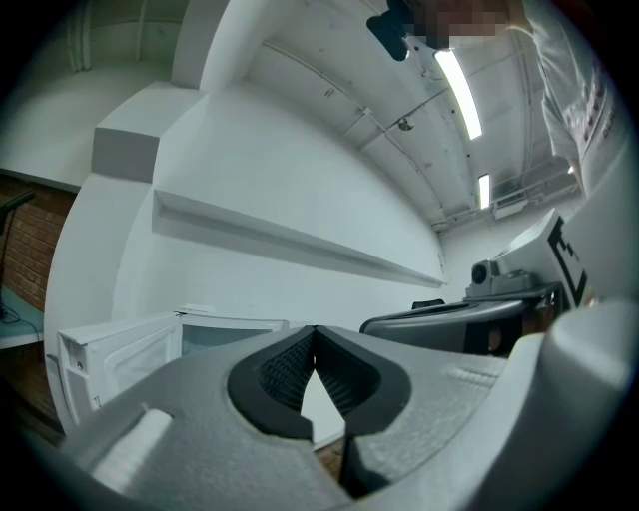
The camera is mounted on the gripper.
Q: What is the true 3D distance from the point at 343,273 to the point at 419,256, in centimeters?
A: 170.6 centimeters
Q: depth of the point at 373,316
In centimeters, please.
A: 133.5 centimeters
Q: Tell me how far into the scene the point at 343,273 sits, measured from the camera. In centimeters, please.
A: 123.9 centimeters
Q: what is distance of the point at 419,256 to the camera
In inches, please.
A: 85.1 inches
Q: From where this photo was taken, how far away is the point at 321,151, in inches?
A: 51.5 inches
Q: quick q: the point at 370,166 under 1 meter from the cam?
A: no
